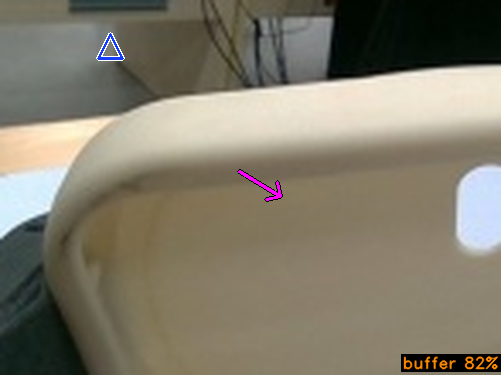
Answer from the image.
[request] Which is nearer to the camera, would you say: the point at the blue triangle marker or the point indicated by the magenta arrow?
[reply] point indicated by the magenta arrow
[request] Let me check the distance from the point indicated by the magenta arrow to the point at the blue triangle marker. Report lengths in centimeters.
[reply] 233.6
